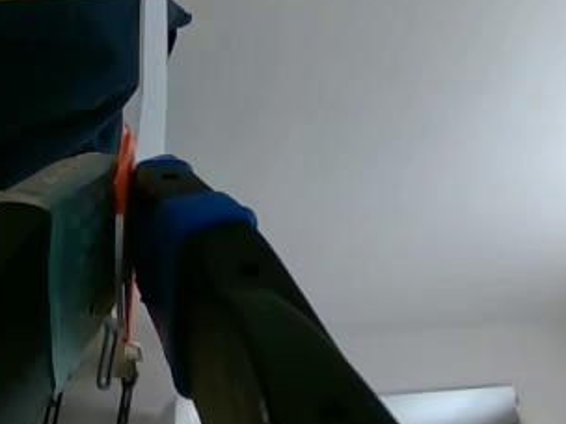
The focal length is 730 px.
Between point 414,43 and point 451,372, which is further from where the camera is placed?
point 451,372

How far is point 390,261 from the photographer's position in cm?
214.7

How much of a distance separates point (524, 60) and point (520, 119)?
197 millimetres

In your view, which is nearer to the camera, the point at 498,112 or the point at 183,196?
the point at 183,196

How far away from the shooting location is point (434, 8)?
1303 millimetres

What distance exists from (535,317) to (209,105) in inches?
62.25

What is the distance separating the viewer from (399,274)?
7.298ft

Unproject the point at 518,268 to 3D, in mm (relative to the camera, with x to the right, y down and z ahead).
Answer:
(683, 163, 2242)

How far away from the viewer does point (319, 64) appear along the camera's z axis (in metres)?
1.404

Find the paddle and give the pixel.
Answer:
[149, 49]

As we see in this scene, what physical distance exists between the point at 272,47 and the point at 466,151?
0.572m

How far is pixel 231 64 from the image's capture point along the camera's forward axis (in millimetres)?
1382

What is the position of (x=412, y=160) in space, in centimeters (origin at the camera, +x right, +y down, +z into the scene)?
(29.1, -11.9, 170.7)

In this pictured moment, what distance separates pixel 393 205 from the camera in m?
1.881

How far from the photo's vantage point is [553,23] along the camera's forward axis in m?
1.357

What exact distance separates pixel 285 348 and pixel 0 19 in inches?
18.27

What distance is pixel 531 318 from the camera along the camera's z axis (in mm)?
2592

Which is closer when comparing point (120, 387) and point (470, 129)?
point (470, 129)
